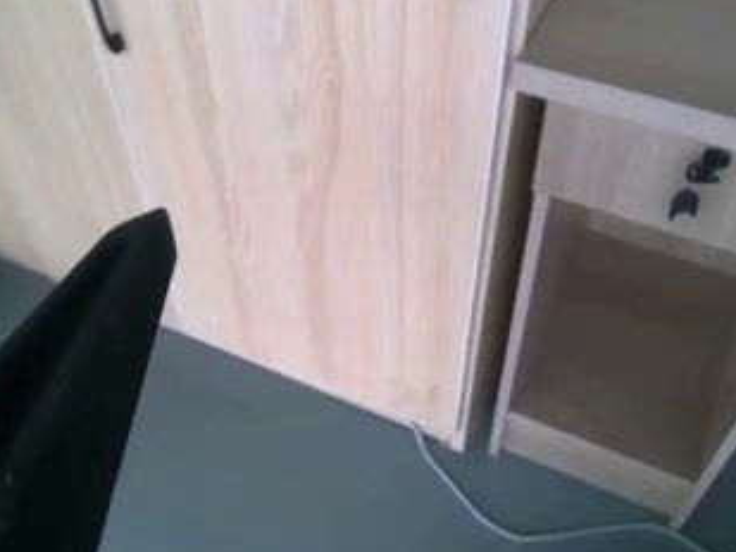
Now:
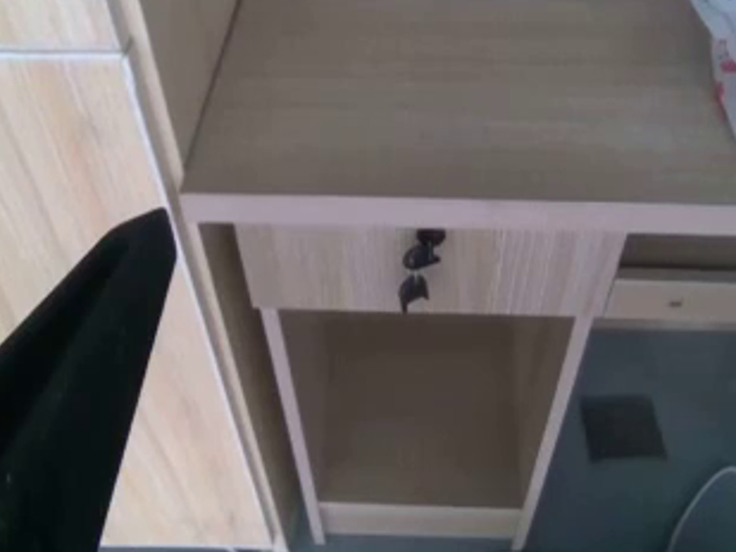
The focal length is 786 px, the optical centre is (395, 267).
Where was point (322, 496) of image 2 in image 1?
[513, 408]
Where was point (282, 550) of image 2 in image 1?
[459, 446]
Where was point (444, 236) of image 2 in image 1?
[729, 161]
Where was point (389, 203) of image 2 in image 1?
[691, 112]
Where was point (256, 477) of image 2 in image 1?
[469, 358]
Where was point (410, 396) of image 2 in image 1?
[618, 351]
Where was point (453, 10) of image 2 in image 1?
out of view
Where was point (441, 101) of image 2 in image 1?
out of view
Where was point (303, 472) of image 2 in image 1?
[508, 372]
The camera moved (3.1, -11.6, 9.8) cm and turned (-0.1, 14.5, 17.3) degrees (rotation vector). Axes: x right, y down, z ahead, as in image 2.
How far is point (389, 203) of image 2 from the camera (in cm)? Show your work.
Same point in image 1: (691, 112)
Lens distortion: small
Without the rotation = (691, 112) rotated by (0.1, -14.5, -17.3) degrees = (427, 71)
Shift in y = 71 - 203 = -132 px
Pixels from centre = 71 - 267 = -196 px
Depth = (focal length * move down - pixels from centre * move ahead) / shift = (786 * (-11.6) - (-196) * 9.8) / (-132) = (-9117.6 - (-1920.8)) / (-132) = -7196.8 / (-132) = 54.5 cm
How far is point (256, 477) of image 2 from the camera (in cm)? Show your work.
Same point in image 1: (469, 358)
Lens distortion: small
Without the rotation = (469, 358) rotated by (0.1, -14.5, -17.3) degrees = (296, 361)
Shift in y = 361 - 477 = -116 px
Pixels from centre = 361 - 267 = 94 px
Depth = (focal length * move down - pixels from centre * move ahead) / shift = (786 * (-11.6) - 94 * 9.8) / (-116) = (-9117.6 - 921.2) / (-116) = -10038.8 / (-116) = 86.5 cm
